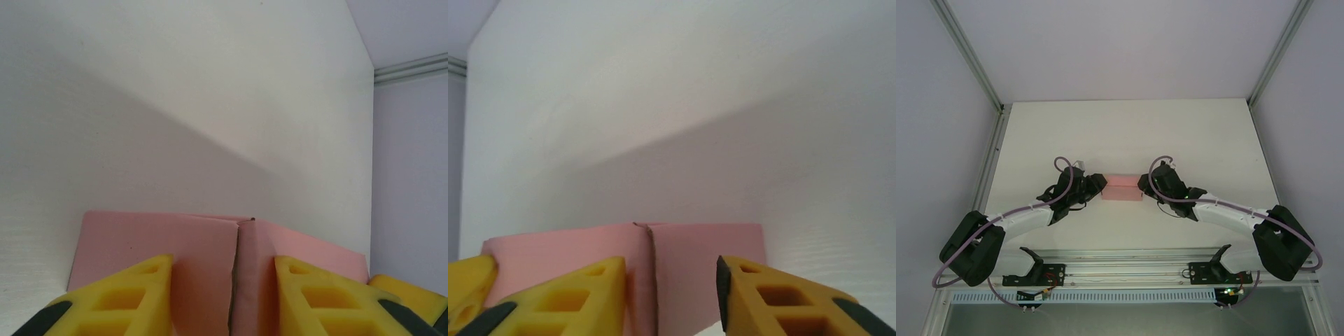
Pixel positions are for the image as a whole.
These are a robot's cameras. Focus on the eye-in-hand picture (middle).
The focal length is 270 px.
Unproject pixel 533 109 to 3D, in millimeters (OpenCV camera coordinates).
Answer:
(-187, -79, 364)

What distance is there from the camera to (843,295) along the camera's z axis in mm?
66

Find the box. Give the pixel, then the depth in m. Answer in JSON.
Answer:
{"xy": [707, 245], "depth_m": 0.114}

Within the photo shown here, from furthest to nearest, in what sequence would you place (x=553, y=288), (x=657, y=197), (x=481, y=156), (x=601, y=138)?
(x=481, y=156)
(x=601, y=138)
(x=657, y=197)
(x=553, y=288)

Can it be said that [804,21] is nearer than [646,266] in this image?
No

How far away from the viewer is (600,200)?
0.258m

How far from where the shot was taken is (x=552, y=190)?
1.021 ft

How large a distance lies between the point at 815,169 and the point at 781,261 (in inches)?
2.17

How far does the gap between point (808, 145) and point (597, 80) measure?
21.7cm

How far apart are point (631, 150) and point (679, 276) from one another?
16.0cm

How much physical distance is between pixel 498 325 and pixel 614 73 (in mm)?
248

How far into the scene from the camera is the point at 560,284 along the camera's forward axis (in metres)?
0.072

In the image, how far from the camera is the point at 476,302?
0.473 feet

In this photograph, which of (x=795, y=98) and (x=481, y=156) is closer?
(x=795, y=98)

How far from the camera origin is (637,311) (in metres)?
0.082

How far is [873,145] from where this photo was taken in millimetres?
136

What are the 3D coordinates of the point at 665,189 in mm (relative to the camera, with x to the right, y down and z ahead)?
(-6, 17, 212)

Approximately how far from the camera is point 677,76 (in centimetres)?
21.9
